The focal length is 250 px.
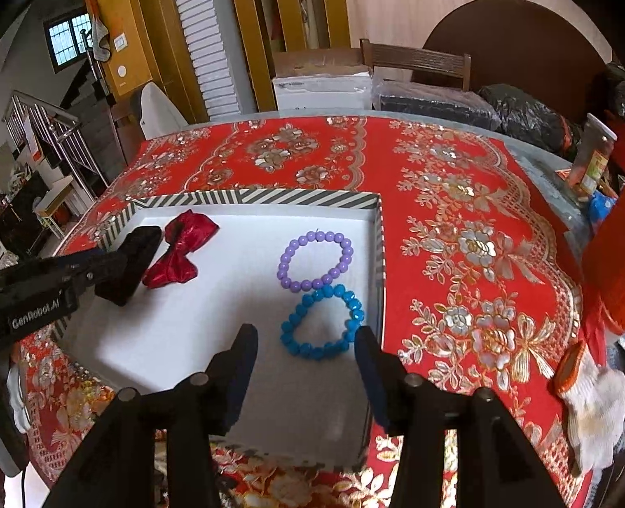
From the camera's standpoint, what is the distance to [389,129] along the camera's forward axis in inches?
16.35

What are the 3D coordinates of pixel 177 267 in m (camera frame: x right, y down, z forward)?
(-0.135, 0.012, 0.227)

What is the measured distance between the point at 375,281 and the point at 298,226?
0.106 metres

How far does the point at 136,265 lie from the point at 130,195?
0.251m

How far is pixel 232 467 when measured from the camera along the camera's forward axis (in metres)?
0.122

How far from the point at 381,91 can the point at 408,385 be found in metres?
0.637

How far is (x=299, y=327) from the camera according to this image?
0.190 meters

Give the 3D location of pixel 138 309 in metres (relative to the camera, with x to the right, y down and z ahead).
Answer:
(-0.182, 0.056, 0.213)

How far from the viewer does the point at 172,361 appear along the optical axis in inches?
6.95

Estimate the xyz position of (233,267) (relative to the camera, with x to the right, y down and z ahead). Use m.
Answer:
(-0.076, 0.013, 0.235)

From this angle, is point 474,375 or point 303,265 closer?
point 474,375

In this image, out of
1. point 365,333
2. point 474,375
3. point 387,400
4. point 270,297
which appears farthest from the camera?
point 270,297

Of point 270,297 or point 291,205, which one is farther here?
point 291,205

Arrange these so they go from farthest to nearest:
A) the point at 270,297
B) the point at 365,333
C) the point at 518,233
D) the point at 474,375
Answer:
the point at 518,233
the point at 270,297
the point at 474,375
the point at 365,333

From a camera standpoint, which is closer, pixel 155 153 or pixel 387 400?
pixel 387 400

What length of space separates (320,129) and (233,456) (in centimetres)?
48.3

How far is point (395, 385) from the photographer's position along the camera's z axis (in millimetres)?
74

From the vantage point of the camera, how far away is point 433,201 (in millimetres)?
276

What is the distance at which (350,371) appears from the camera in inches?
6.45

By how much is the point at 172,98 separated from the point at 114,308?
3.669 feet

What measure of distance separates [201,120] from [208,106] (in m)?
0.085

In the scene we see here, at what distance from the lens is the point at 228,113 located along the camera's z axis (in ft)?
3.361

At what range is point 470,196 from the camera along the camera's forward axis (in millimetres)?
280
